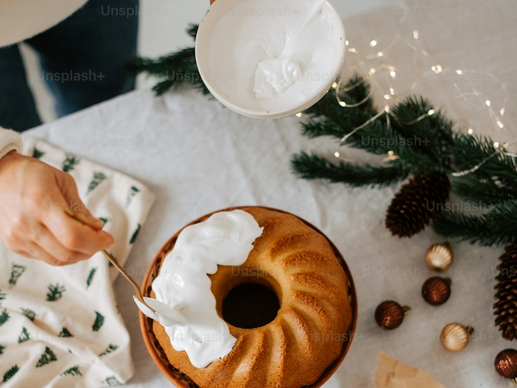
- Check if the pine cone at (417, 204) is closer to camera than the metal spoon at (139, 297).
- No
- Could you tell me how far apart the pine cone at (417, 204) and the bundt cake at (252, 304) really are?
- 0.234 m
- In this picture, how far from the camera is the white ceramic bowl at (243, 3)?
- 0.850 m
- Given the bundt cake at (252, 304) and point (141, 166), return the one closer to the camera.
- The bundt cake at (252, 304)
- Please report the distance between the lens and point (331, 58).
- 0.813 m
